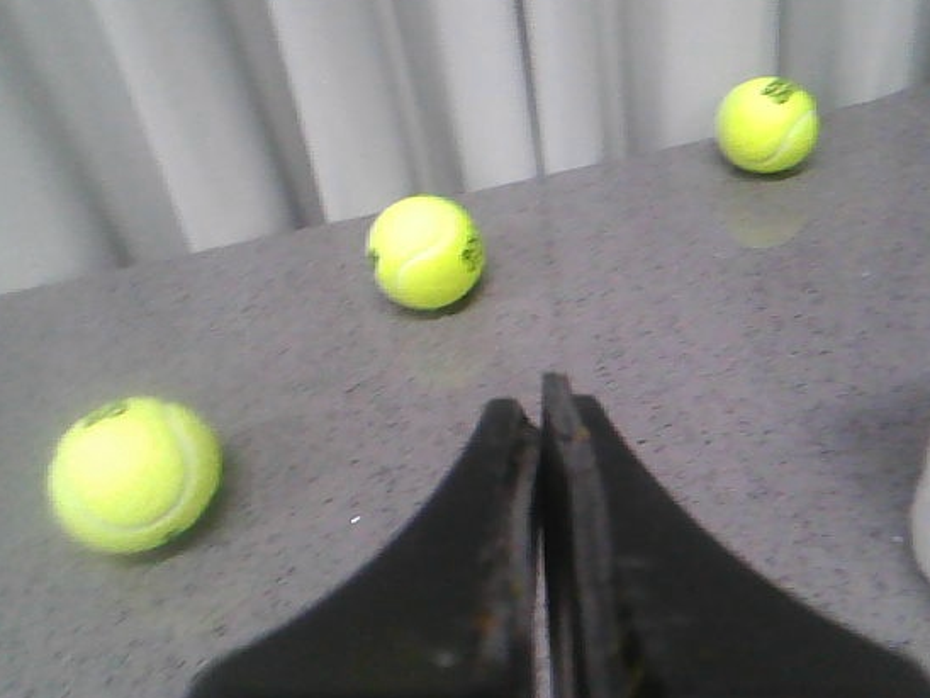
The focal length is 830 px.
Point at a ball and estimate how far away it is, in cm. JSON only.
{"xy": [134, 469], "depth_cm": 34.5}
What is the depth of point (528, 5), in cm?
55.6
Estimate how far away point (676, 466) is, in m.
0.39
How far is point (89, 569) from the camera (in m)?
0.38
